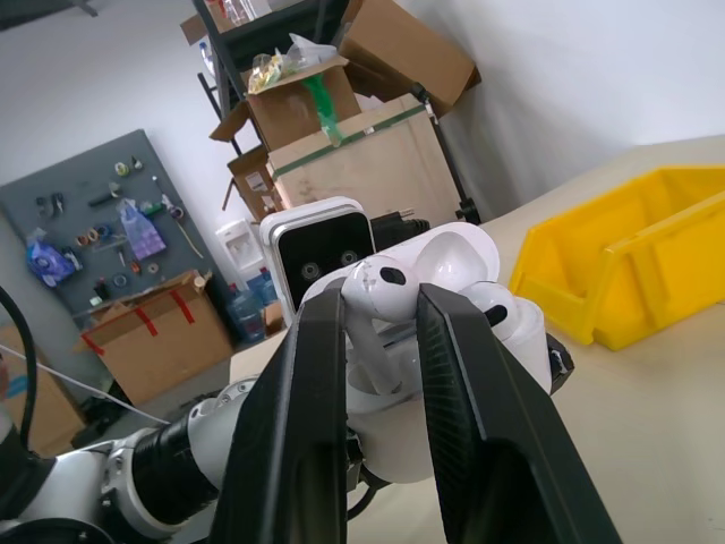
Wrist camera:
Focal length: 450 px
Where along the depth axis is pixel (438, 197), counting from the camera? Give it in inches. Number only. 46.7
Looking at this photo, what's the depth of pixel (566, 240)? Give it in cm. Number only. 41.7
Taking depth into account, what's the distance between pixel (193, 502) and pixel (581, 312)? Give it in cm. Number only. 28.4
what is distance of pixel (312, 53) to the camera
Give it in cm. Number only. 106.3
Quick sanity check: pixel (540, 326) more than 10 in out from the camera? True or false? false
